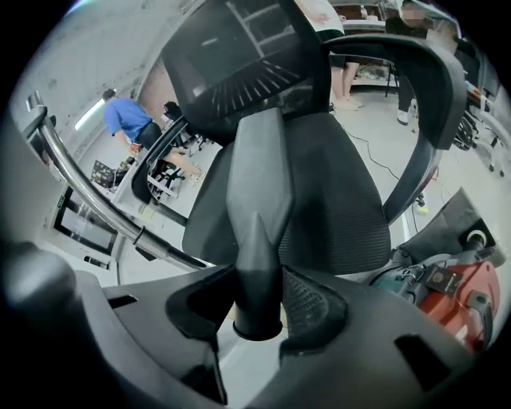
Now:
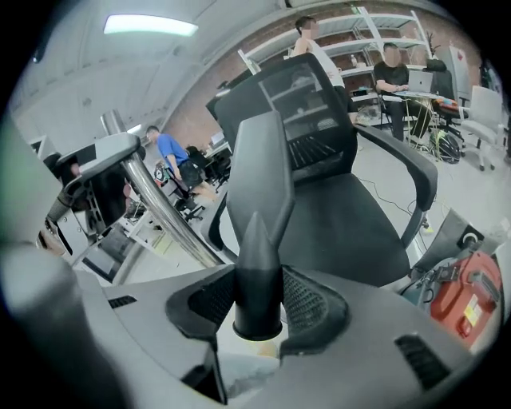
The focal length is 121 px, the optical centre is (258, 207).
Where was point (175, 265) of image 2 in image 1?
[160, 228]
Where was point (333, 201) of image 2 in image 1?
[291, 145]
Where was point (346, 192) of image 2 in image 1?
[312, 134]
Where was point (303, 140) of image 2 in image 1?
[255, 67]
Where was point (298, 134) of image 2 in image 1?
[249, 60]
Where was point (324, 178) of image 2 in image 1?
[290, 118]
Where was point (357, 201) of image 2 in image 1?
[325, 145]
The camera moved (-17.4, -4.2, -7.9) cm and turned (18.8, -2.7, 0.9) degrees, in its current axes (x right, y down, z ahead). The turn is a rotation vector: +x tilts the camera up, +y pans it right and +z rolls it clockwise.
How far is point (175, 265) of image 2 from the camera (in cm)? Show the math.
In image 1: (160, 228)
Lens distortion: too large to triangulate
Estimated depth: about 155.2 cm
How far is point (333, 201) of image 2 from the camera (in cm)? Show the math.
In image 1: (291, 145)
Lens distortion: too large to triangulate
Estimated depth: about 40.7 cm
